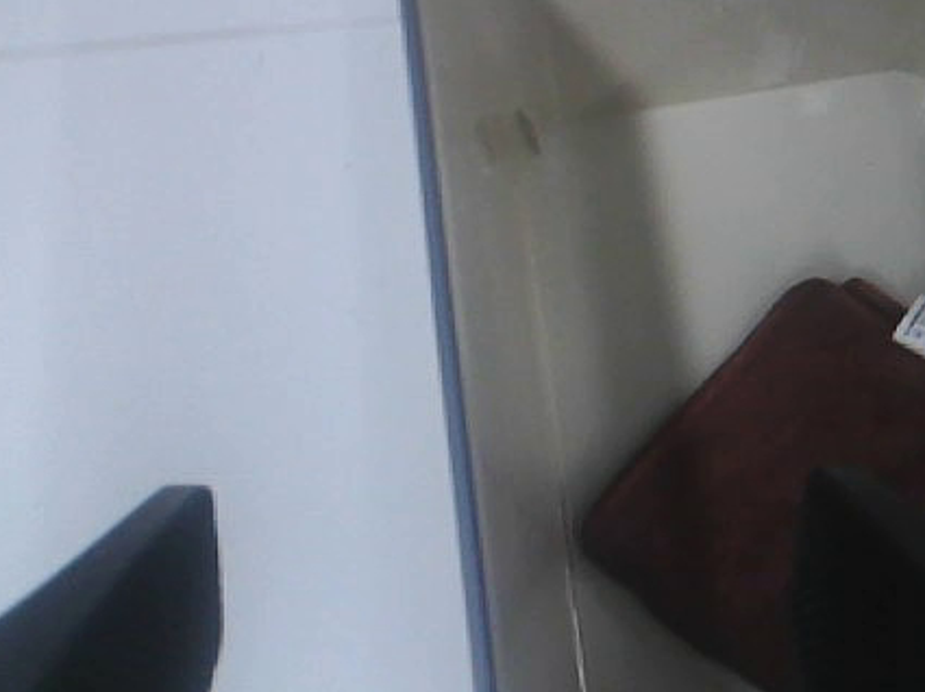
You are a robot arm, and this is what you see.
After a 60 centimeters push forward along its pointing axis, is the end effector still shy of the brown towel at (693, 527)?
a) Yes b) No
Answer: b
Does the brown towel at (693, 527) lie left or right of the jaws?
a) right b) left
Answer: a
